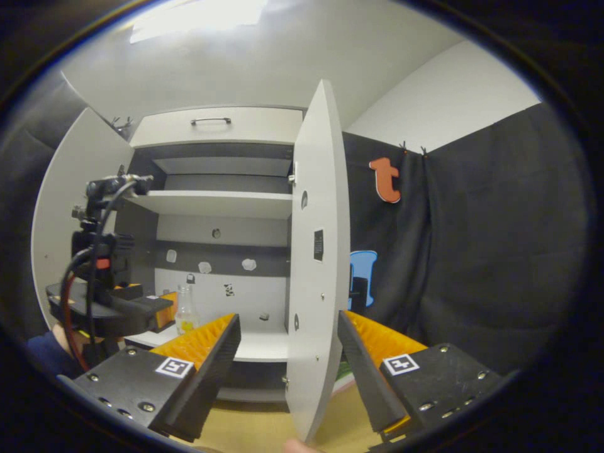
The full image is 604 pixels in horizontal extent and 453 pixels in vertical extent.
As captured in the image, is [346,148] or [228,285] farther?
[346,148]

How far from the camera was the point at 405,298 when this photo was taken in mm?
851

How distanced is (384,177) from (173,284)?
107.2cm

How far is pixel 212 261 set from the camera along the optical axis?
2.246ft

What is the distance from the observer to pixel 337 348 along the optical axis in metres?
0.18

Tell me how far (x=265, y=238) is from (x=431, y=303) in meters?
0.85

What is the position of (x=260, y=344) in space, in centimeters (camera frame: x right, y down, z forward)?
(-11.9, 40.8, 50.9)

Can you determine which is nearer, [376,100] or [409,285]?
[409,285]

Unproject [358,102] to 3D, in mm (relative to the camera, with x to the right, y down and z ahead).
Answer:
(555, -1323, 1528)

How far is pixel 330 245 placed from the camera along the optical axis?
21.8 cm

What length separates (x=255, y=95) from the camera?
4.511ft

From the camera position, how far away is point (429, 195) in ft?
3.00

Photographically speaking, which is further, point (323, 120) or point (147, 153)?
point (147, 153)

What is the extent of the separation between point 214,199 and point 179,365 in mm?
469

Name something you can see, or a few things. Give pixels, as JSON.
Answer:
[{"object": "bottle", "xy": [185, 311]}]

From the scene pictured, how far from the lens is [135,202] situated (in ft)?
1.46

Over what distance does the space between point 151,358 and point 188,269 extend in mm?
705

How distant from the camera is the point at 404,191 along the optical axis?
917 millimetres
